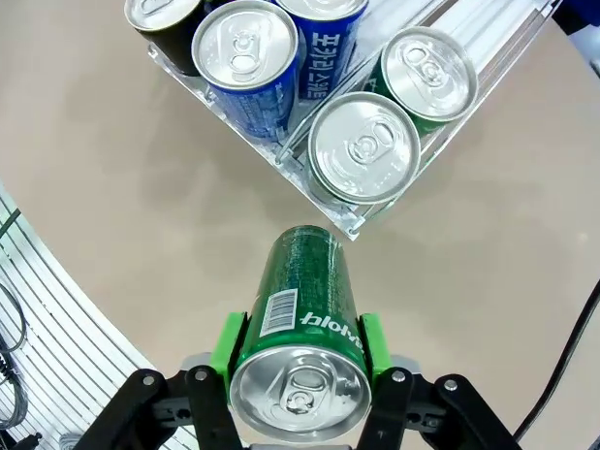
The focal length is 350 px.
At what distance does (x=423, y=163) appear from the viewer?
0.967ft

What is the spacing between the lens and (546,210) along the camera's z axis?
299mm

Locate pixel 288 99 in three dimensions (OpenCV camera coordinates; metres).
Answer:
(-0.007, -0.076, 0.203)

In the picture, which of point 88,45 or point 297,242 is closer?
point 297,242

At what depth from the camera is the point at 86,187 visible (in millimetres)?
297

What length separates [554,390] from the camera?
0.309 m

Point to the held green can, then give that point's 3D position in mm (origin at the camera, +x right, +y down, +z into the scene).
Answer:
(299, 286), at (0, 25, 139)

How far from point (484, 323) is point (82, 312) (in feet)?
1.726

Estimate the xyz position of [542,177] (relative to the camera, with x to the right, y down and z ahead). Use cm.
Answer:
(25.0, -5.0, 29.7)

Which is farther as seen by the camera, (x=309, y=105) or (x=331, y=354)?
(x=309, y=105)

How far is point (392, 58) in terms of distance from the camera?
15.4 centimetres

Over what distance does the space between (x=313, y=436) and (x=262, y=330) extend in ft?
0.144

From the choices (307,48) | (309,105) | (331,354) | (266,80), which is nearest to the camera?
(331,354)

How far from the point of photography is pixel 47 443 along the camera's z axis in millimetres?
451

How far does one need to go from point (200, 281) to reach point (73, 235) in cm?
14.3

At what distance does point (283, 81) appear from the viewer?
16.6 centimetres

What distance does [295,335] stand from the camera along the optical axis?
0.107 meters

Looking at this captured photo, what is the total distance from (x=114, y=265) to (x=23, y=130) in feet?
0.648
